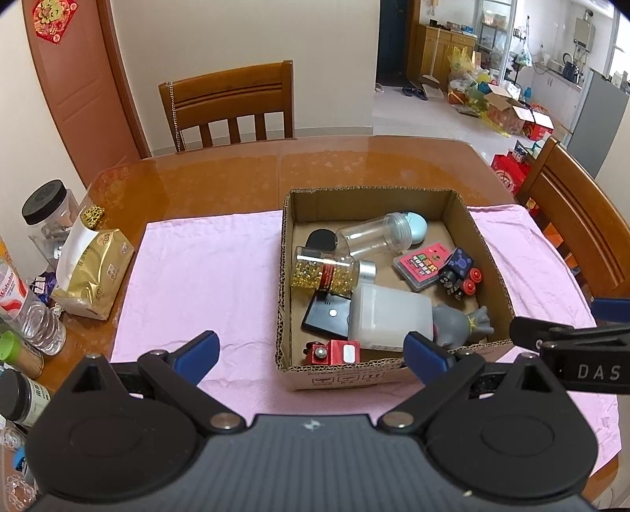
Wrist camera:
- shallower of the spot at pixel <178, 127> and the spot at pixel <491, 235>: spot at pixel <491, 235>
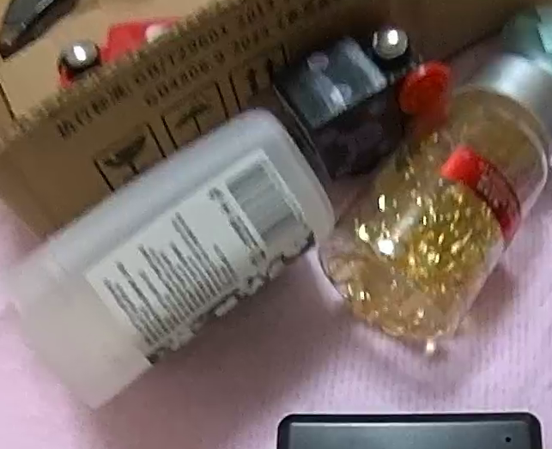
- shallower of the spot at pixel <543, 290> and the spot at pixel <61, 367>: spot at pixel <61, 367>
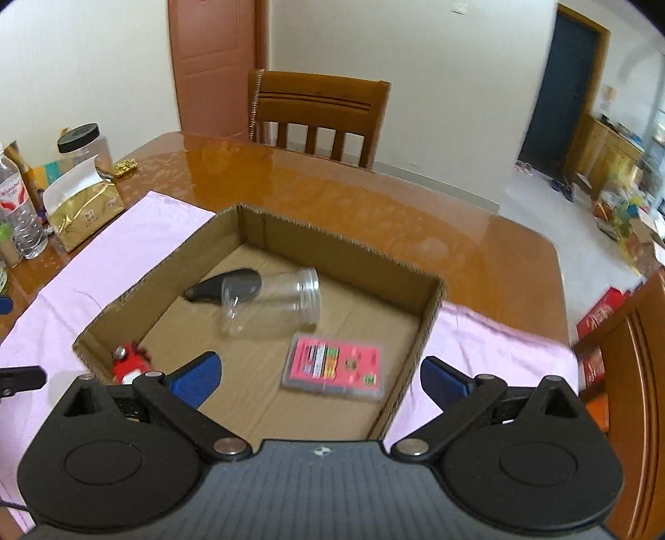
- shallower of the spot at pixel <143, 132> and the spot at pixel <411, 300>: spot at pixel <411, 300>
